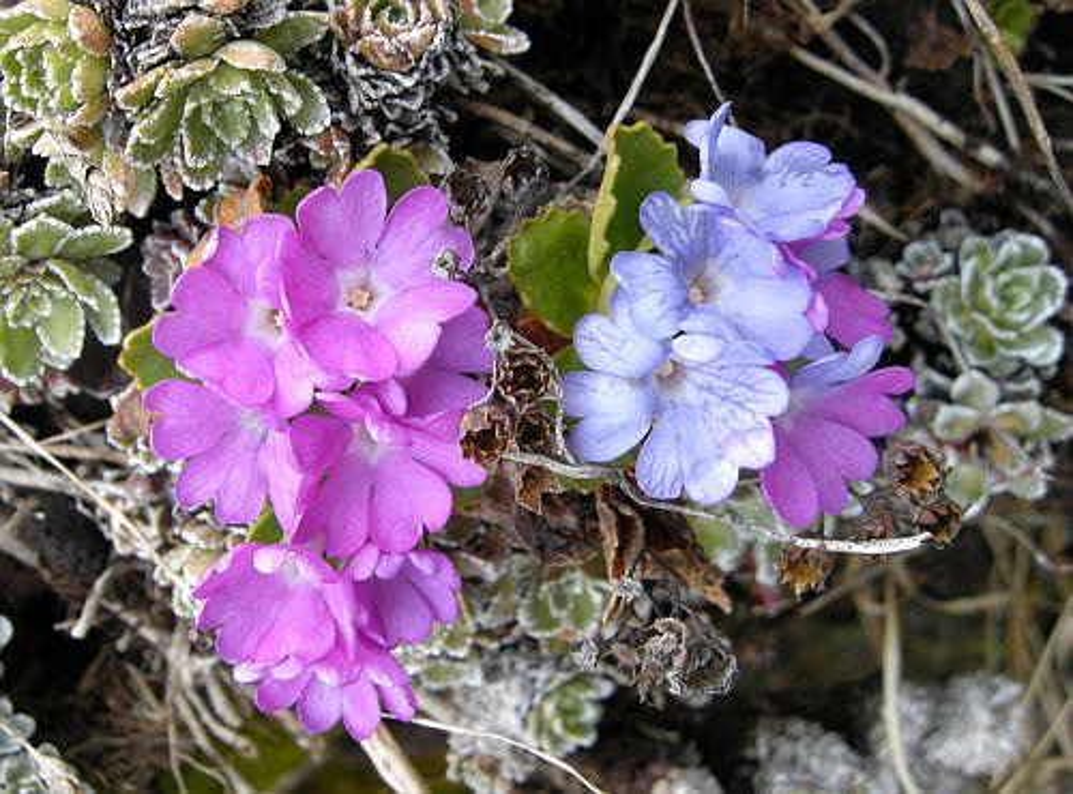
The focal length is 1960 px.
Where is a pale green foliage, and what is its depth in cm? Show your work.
Location: (222, 99)
Edge pixels: (125, 151), (325, 31)
Span in the image = √((325 − 125)² + (151 − 31)²) = 233 px
Physical span ≈ 2.9 cm
Distance = focal length × physical span / span in the image = 1960 × 2.9 / 233 = 24.4 cm
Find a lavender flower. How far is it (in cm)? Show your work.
Location: (672, 402)
Edge pixels: (567, 374), (773, 440)
Span in the image = √((773 − 567)² + (440 − 374)²) = 216 px
Physical span ≈ 2.5 cm
Distance = focal length × physical span / span in the image = 1960 × 2.5 / 216 = 22.7 cm
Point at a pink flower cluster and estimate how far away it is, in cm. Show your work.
Location: (325, 436)
Edge pixels: (316, 728), (333, 192)
Span in the image = √((333 − 316)² + (728 − 192)²) = 536 px
Physical span ≈ 6.3 cm
Distance = focal length × physical span / span in the image = 1960 × 6.3 / 536 = 23.0 cm
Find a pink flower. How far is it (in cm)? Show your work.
Location: (372, 277)
Edge pixels: (359, 378), (380, 177)
Span in the image = √((380 − 359)² + (378 − 177)²) = 202 px
Physical span ≈ 2.4 cm
Distance = focal length × physical span / span in the image = 1960 × 2.4 / 202 = 23.3 cm
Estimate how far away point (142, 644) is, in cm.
30.5
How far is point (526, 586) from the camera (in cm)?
28.7
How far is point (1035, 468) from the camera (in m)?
0.293
